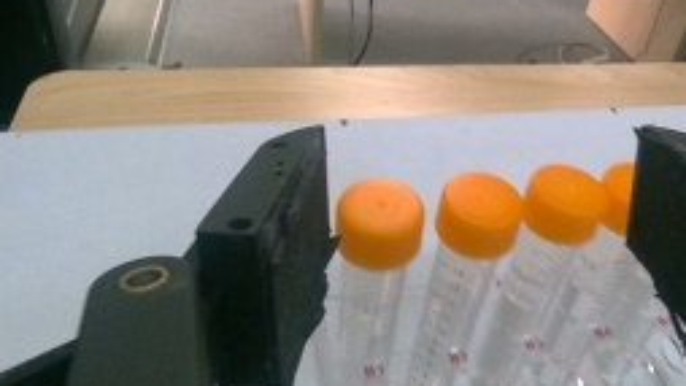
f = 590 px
**How broad is the cap at (565, 201) in cm? Format: JSON**
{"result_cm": 2}

